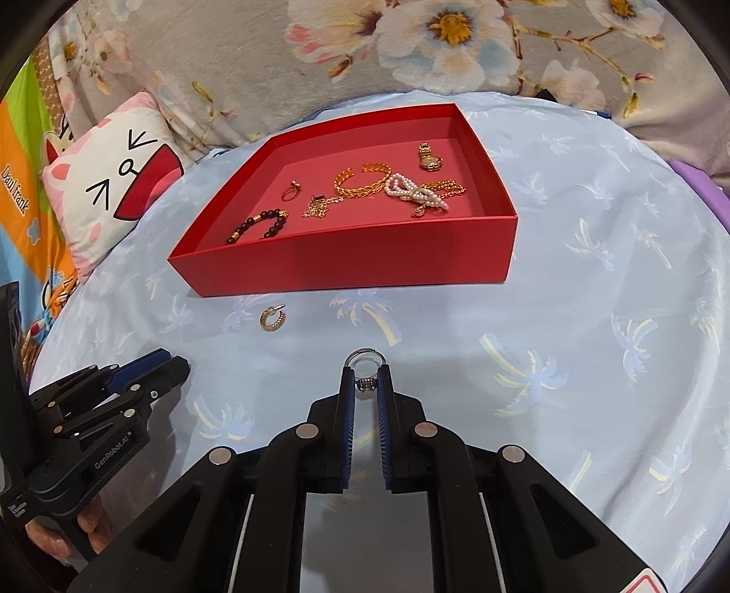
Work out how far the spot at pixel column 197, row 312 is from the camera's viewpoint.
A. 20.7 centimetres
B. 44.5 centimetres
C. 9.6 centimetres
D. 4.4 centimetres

A.

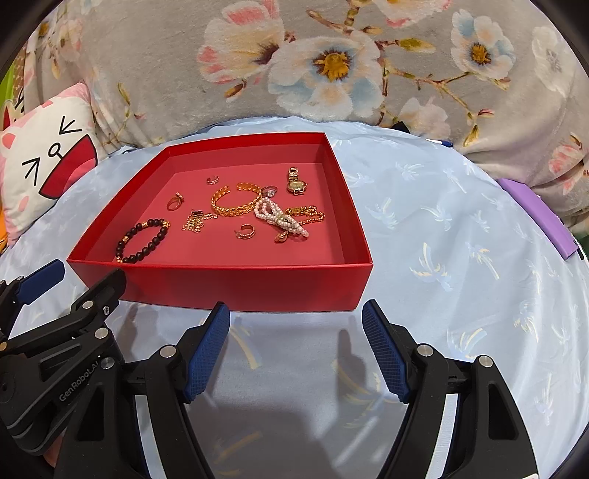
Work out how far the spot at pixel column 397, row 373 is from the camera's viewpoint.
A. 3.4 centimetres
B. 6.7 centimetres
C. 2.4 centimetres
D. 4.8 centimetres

B.

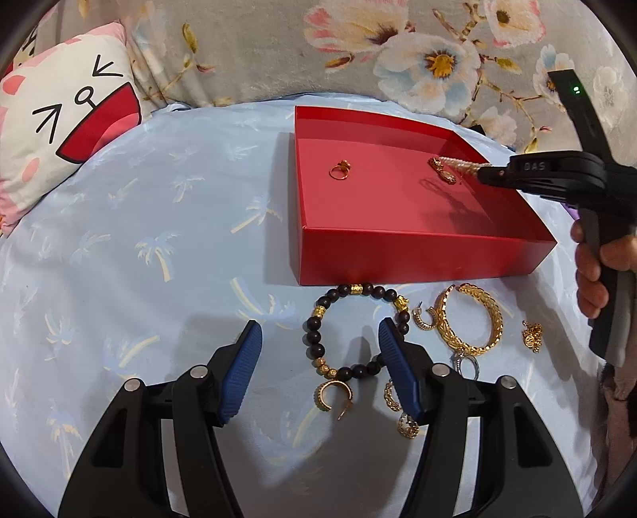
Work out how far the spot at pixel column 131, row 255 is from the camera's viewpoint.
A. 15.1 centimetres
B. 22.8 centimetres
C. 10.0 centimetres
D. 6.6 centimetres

A.

